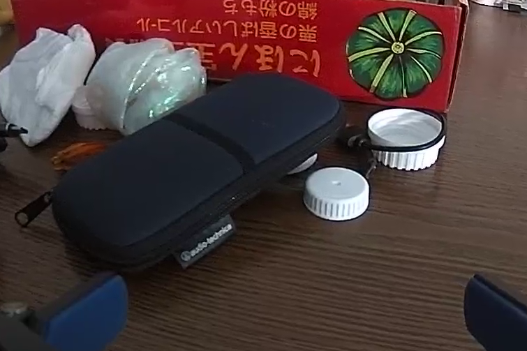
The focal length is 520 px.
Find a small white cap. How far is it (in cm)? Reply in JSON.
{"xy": [336, 194], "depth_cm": 23.0}
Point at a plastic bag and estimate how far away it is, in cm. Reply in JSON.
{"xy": [142, 81], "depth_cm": 25.7}
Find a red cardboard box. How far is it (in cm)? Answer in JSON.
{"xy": [367, 49], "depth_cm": 31.0}
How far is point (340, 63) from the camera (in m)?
0.319
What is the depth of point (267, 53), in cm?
32.6
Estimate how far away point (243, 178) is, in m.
0.214
